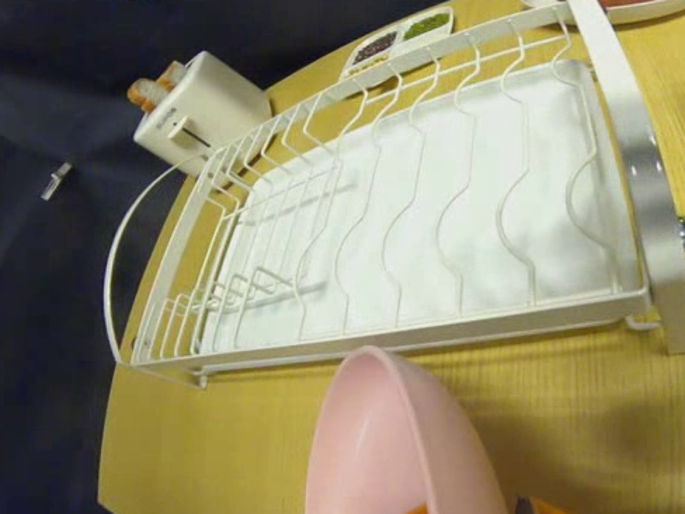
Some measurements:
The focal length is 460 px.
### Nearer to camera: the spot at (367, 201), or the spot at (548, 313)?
The spot at (548, 313)

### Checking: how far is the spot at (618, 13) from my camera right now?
29.1 cm

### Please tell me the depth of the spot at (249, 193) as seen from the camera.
52.6 cm

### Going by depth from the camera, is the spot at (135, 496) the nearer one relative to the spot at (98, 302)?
Yes

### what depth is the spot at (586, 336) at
20.6 cm

